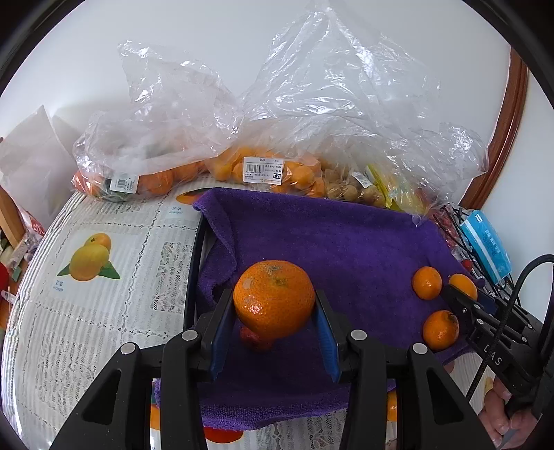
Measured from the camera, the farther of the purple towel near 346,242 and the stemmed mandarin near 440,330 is the purple towel.
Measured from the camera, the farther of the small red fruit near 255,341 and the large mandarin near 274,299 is the small red fruit.
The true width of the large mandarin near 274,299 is 1.6 inches.
